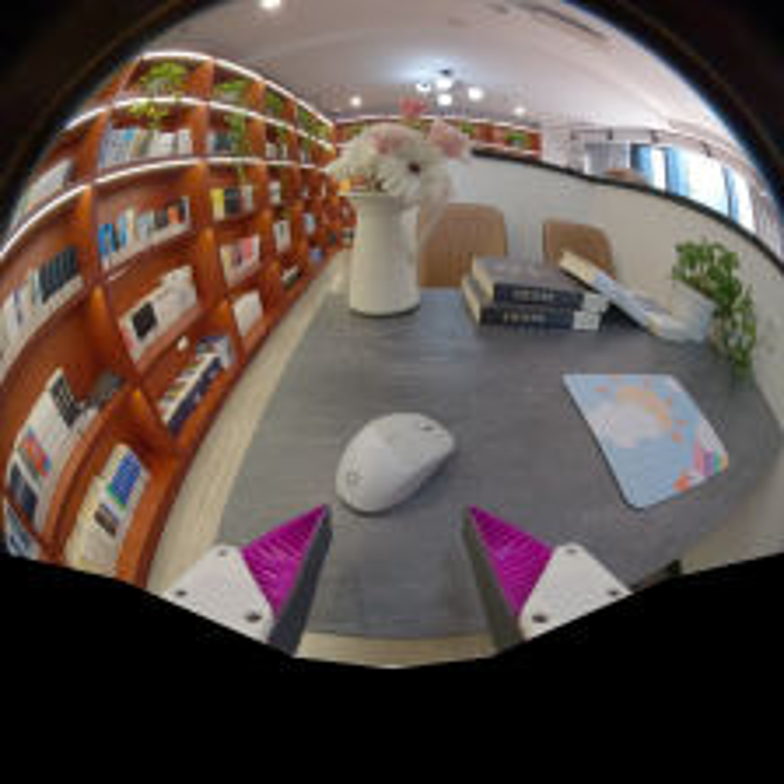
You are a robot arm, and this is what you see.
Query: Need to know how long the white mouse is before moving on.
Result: 0.095 m.
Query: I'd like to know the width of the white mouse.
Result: 0.063 m.
